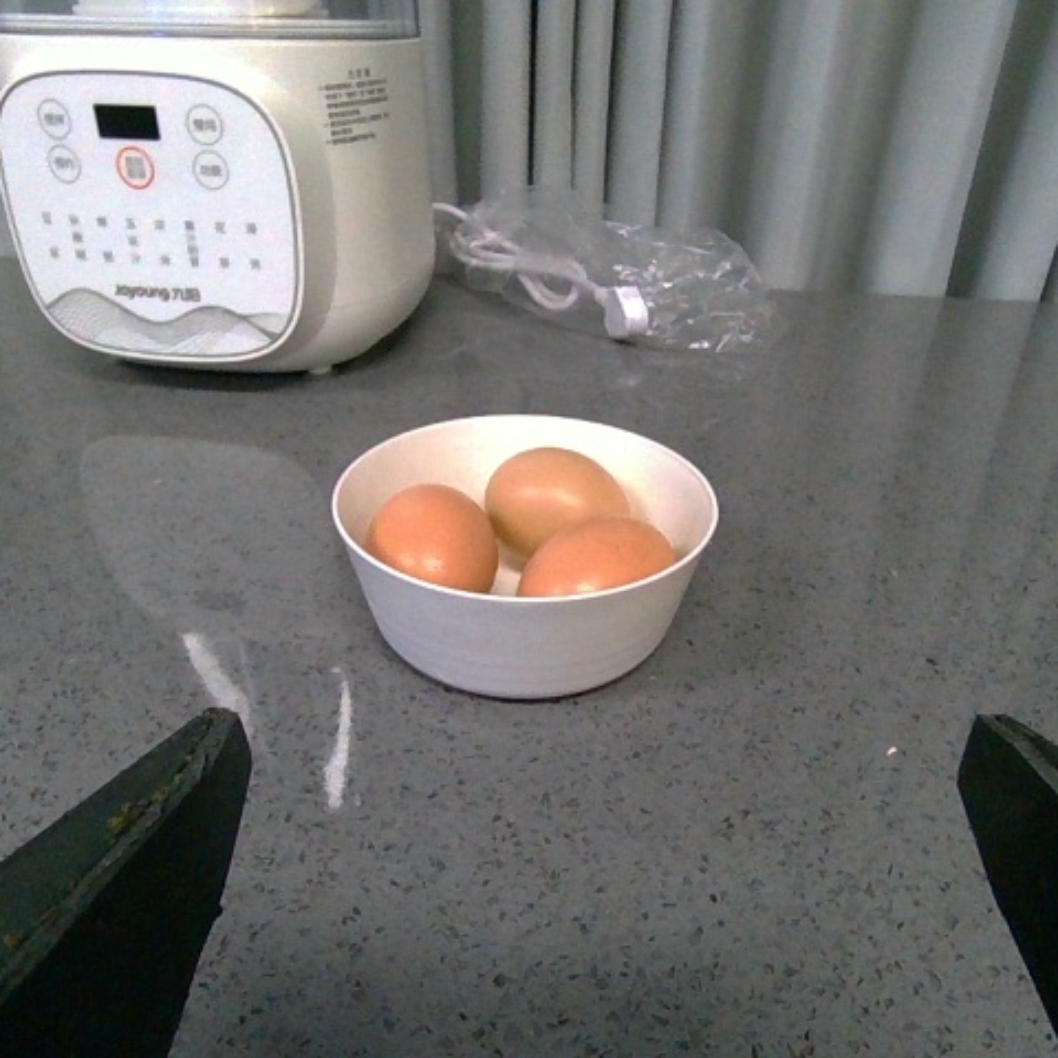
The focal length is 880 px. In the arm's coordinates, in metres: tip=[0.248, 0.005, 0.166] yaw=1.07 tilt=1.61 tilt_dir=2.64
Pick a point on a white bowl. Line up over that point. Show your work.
White bowl: pixel (516, 640)
Spot straight below the gripper: below the picture
Offset right in the picture ≈ -0.010 m
Offset up in the picture ≈ 0.118 m
Picture right, in the arm's axes = (cos(yaw), sin(yaw)) = (cos(1.07), sin(1.07)) = (0.480, 0.877)
Picture up, in the arm's axes = (-sin(yaw), cos(yaw)) = (-0.877, 0.480)
Move = offset right · picture right + offset up · picture up = -0.010 · (0.480, 0.877) + 0.118 · (-0.877, 0.480) = (-0.108, 0.048) m
Target = tip + move = (0.248, 0.005) + (-0.108, 0.048) = (0.140, 0.053) m
Distance to move = √((-0.108)² + 0.048²) = 0.118 m
Lined up before the move (within 0.02 m)? 0.118 ≥ 0.02, so no
